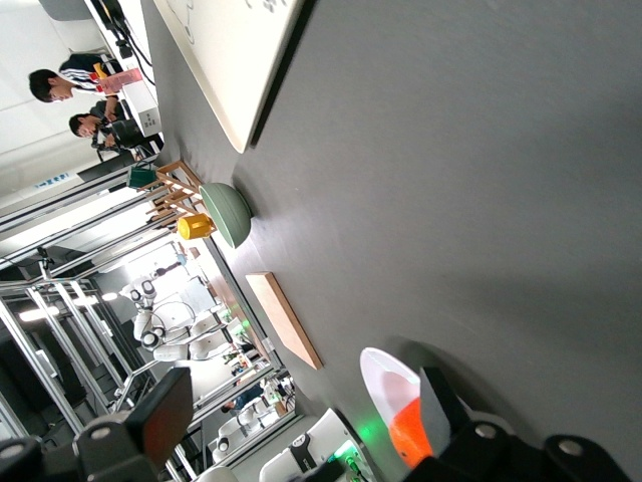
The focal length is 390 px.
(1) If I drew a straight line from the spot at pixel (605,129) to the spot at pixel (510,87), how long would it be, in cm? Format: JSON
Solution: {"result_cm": 4.1}
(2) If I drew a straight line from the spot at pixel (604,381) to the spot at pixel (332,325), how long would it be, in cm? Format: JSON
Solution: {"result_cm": 44.1}
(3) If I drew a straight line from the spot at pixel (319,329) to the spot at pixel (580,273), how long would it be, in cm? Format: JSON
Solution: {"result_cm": 56.1}
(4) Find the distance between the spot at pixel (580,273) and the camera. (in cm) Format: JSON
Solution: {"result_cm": 17.6}
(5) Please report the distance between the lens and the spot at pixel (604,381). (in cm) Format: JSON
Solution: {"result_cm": 19.5}
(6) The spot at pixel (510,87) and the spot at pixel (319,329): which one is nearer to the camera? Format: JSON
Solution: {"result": "spot at pixel (510,87)"}
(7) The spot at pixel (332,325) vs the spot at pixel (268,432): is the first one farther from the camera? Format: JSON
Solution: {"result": false}
